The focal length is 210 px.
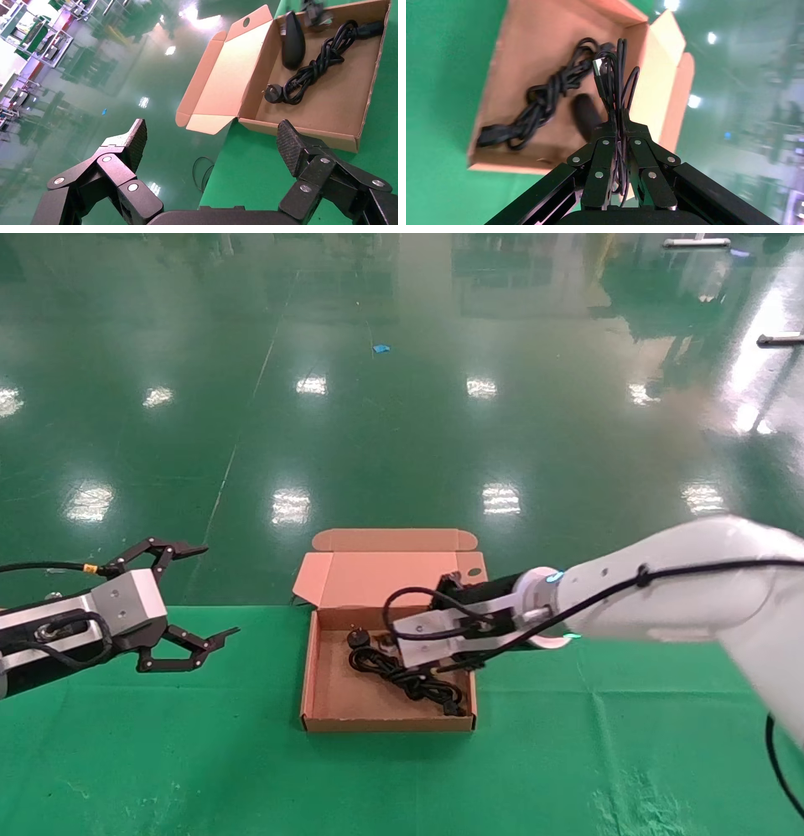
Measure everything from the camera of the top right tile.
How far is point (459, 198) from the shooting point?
0.233 m

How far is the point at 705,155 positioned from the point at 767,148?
62.3 centimetres

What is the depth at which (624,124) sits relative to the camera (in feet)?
0.451

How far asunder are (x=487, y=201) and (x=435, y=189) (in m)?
0.057

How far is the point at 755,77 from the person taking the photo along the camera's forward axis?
755mm

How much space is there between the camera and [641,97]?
0.378 m

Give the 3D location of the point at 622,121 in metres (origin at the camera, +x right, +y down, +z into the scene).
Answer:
(0.011, 0.005, 0.141)

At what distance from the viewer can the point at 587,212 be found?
6.6cm

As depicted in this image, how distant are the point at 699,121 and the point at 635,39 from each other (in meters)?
0.329

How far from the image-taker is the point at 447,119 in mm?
217

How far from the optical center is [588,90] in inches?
12.44

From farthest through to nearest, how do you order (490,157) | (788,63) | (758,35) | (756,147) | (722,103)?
(788,63), (756,147), (758,35), (722,103), (490,157)

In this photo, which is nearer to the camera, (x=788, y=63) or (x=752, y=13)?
(x=752, y=13)

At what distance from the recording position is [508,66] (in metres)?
0.245

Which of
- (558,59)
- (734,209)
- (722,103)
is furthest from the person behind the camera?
(722,103)

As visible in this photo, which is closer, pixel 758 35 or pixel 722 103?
pixel 722 103

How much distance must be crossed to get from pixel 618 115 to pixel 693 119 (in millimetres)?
431

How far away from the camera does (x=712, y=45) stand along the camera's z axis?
53.7 cm

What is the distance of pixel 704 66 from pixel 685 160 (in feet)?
0.808

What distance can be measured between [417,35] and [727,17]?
0.670m

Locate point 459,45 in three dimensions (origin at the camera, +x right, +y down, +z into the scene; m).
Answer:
(-0.157, -0.074, 0.216)

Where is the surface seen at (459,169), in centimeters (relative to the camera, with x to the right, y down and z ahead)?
(-16.7, 6.1, 22.9)
